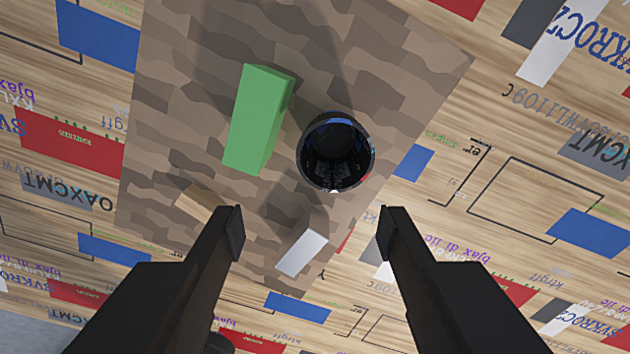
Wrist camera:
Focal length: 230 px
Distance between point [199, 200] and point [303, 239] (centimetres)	12.7 cm
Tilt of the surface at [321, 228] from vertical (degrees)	1°
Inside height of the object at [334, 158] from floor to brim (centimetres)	6.6 cm
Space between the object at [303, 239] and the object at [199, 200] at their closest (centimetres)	7.3 cm
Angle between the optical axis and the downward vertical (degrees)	25°
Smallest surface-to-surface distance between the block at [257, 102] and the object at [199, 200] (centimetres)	8.0 cm
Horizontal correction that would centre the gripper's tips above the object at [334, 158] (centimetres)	1.8 cm
